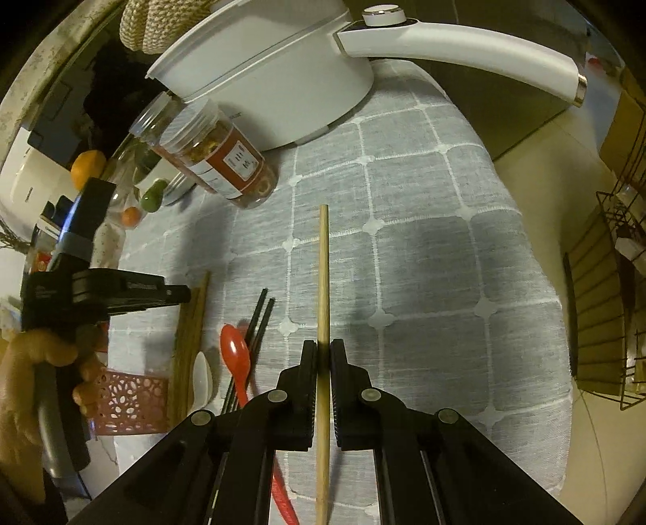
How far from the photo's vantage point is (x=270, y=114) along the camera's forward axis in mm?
193

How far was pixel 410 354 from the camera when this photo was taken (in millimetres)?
146

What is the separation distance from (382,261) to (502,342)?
100 mm

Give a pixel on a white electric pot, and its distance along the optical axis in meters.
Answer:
(275, 76), 0.155 meters

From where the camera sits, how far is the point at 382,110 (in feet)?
0.70

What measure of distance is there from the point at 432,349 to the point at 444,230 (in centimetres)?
8.2

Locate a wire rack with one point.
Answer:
[621, 283]

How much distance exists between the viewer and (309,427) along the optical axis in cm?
6.4

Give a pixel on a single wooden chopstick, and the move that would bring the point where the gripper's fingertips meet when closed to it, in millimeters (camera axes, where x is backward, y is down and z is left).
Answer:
[324, 275], offset (-8, -41, 2)

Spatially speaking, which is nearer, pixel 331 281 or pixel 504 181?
pixel 331 281

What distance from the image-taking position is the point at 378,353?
155mm

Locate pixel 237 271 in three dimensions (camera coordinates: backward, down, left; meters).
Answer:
(-0.224, -0.012, 0.082)

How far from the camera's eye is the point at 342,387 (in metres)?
0.08

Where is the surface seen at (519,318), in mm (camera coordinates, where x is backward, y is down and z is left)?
(-122, 22, -124)

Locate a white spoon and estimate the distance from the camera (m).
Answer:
(201, 380), 0.203 m

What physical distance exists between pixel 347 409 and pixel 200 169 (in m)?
0.21

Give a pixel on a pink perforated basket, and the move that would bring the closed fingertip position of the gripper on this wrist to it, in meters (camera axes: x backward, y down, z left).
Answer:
(129,408), offset (-0.040, 0.089, 0.198)

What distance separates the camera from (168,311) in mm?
253

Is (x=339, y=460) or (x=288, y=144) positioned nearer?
(x=339, y=460)

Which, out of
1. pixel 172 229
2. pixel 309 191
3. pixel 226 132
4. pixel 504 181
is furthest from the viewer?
pixel 504 181

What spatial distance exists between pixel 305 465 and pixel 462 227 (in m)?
0.20

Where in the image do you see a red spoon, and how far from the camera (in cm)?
(235, 355), 18.0 cm

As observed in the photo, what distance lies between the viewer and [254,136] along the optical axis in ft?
0.71
